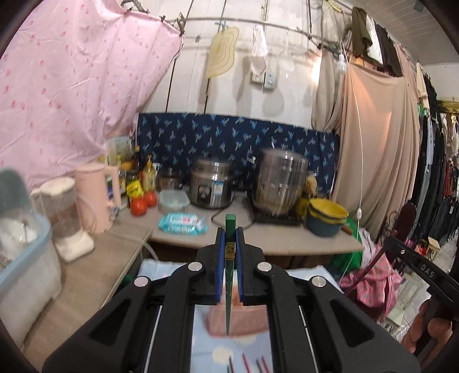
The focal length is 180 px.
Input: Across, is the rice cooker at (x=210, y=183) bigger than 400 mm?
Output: no
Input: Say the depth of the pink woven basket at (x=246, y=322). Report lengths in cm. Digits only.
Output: 29.8
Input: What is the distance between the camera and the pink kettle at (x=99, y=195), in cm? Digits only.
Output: 49.9
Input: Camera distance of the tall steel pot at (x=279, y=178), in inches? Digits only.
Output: 32.3
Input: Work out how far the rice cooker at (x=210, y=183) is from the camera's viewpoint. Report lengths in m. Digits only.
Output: 0.889
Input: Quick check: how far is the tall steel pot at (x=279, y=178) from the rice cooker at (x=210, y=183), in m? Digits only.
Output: 0.342
